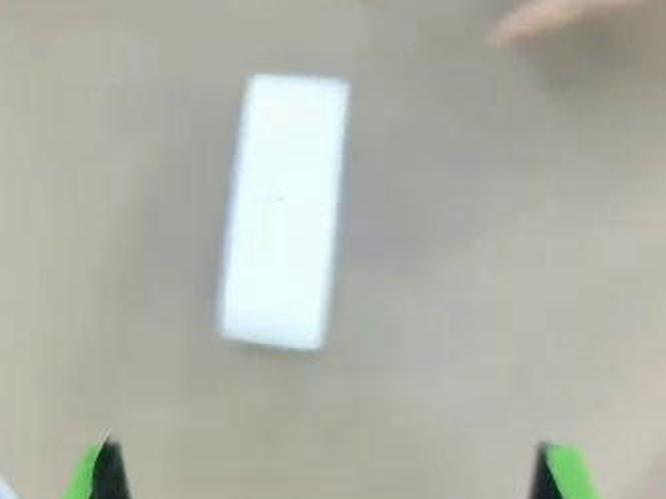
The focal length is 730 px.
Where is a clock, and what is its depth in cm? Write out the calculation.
Location: (282, 208)
Opposite edges: (270, 346), (295, 76)
Apparent size = √((295 - 270)² + (346 - 76)²) = 271 px
Actual size ≈ 13.1 cm
Depth = focal length · actual size / apparent size = 730 · 13.1 / 271 = 35.3 cm
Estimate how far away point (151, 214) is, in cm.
41.3
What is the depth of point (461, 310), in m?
0.407
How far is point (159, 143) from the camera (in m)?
0.418
